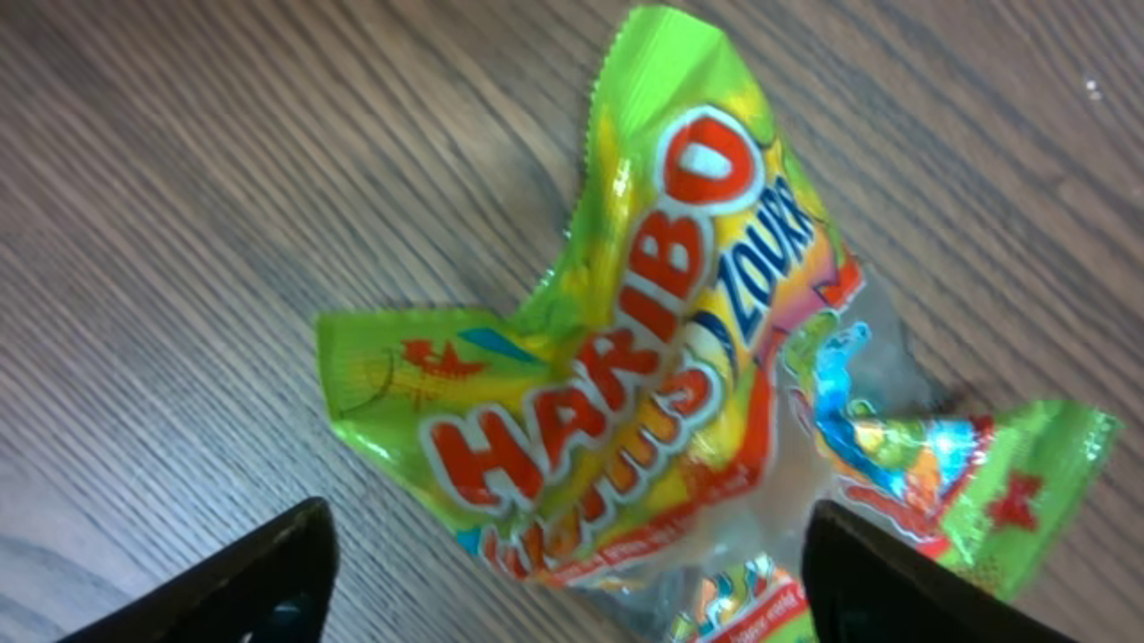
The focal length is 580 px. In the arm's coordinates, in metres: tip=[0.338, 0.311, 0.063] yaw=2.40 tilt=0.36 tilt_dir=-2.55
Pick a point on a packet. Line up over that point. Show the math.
Packet: pixel (621, 429)
Going straight down, the gripper lands at: (556, 483)
Error right in the image ≈ 0.013 m
Error up in the image ≈ 0.011 m
Image right, in the arm's axes = (cos(yaw), sin(yaw)) = (cos(2.40), sin(2.40)) = (-0.737, 0.675)
Image up, in the arm's axes = (-sin(yaw), cos(yaw)) = (-0.675, -0.737)
Move = error right × image right + error up × image up = 0.013 × (-0.737, 0.675) + 0.011 × (-0.675, -0.737) = (-0.017, 0.001) m
Target = tip + move = (0.338, 0.311) + (-0.017, 0.001) = (0.321, 0.312) m
Distance to move = √((-0.017)² + 0.001²) = 0.017 m
Lined up before the move (within 0.02 m)? 0.017 < 0.02, so yes
